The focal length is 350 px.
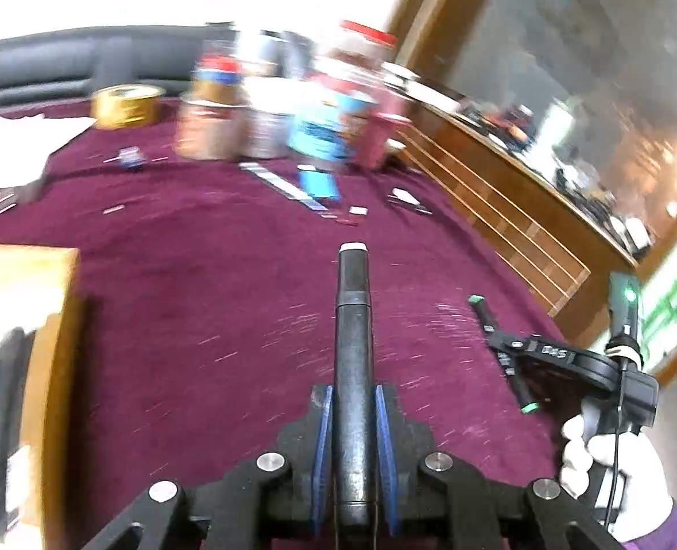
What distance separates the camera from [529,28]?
3.092 ft

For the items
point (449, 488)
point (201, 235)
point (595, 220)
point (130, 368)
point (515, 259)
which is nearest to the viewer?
point (449, 488)

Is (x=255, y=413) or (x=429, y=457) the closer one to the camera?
(x=429, y=457)

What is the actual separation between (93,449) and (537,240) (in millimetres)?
1035

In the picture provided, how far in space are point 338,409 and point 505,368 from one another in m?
0.252

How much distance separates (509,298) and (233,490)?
42.4 cm

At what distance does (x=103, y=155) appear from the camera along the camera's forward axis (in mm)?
372

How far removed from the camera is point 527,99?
1024mm

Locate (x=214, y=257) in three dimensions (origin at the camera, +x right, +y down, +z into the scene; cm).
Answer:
(-10.9, -1.7, 29.8)

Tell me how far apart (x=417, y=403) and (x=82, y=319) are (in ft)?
0.832

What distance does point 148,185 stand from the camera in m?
0.351

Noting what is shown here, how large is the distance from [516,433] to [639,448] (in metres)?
0.113

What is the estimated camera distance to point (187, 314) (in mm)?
241

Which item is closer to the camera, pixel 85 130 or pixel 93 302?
pixel 93 302

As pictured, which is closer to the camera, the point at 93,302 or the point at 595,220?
the point at 93,302

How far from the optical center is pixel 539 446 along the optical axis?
0.242m

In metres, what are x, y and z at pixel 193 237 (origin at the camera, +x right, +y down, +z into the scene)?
(-0.134, -0.036, 0.308)

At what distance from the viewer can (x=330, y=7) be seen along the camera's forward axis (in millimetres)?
1423

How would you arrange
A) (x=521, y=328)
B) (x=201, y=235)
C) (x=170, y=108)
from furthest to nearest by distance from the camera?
(x=170, y=108)
(x=521, y=328)
(x=201, y=235)

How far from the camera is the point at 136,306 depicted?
0.752ft

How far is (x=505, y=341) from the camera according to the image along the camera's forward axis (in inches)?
11.66

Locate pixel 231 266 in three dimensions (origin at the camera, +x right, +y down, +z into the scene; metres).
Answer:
(-0.092, -0.009, 0.297)

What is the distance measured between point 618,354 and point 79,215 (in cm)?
47.6
